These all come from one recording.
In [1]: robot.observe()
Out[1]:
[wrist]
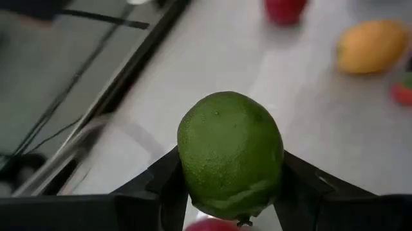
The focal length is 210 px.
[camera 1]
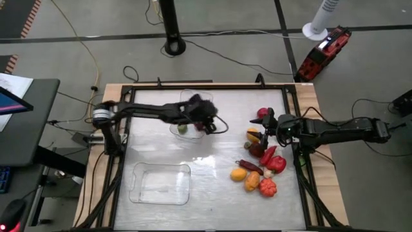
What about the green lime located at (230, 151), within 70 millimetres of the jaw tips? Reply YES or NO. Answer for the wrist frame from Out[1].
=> YES.
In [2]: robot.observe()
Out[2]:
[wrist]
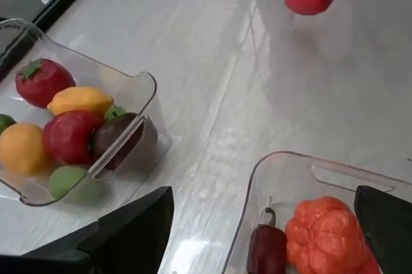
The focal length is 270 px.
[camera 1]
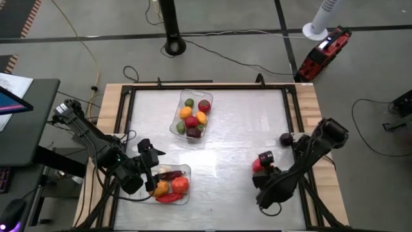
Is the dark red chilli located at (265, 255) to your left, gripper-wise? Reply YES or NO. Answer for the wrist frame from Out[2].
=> NO.
